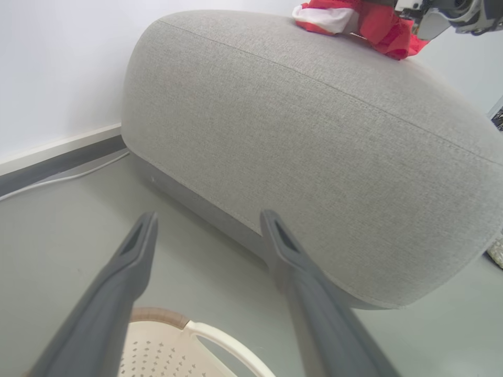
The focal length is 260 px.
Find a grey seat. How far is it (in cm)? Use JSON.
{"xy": [323, 131], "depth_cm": 28.5}
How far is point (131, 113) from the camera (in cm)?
43.6
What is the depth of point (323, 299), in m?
0.065
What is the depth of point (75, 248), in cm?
42.1
